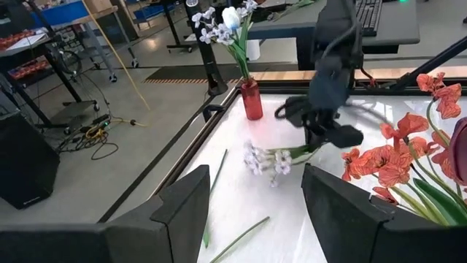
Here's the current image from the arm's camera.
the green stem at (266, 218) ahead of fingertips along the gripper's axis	0.281 m.
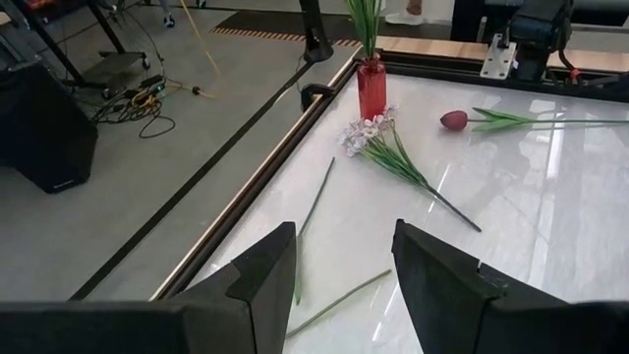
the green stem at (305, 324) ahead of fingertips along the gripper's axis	0.219 m.
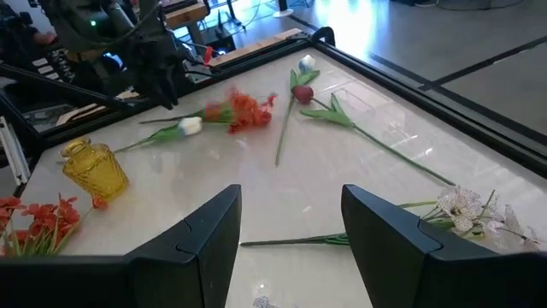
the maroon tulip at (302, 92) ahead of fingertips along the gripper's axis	0.399 m.
